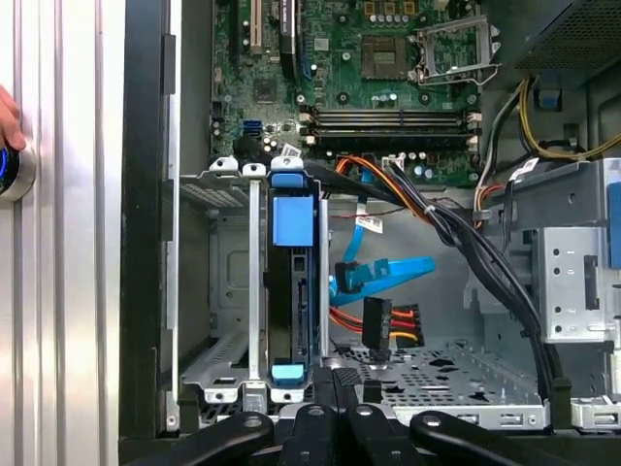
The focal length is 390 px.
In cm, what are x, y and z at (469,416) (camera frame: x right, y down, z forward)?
(8.1, 9.0, 19.2)

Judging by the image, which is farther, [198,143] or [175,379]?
[198,143]

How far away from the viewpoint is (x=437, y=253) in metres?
0.36

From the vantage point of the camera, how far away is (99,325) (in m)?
0.36

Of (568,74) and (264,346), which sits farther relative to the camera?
(568,74)

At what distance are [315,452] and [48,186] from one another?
0.39 meters

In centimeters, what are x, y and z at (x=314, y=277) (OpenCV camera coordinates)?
(0.4, 2.2, 21.6)

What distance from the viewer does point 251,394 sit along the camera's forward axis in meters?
0.20

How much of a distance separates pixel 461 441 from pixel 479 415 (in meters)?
0.11

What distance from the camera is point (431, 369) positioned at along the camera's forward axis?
0.964 ft

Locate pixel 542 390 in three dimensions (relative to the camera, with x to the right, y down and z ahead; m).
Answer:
(0.128, 0.084, 0.208)

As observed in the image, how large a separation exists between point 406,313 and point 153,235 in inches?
5.34

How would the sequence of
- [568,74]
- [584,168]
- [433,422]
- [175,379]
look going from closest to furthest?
[433,422] → [175,379] → [584,168] → [568,74]

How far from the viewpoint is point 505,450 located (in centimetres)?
9.5

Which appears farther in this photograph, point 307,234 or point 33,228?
point 33,228

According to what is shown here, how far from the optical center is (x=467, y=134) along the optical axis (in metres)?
0.32

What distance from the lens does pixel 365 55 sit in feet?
1.16

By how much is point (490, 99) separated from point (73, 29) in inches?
16.21

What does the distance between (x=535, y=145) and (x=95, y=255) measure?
406 mm

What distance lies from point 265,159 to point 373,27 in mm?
177

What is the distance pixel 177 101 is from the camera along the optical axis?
7.82 inches

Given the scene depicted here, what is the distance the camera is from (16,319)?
1.191 feet

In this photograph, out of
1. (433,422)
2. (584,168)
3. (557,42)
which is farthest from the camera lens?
(557,42)
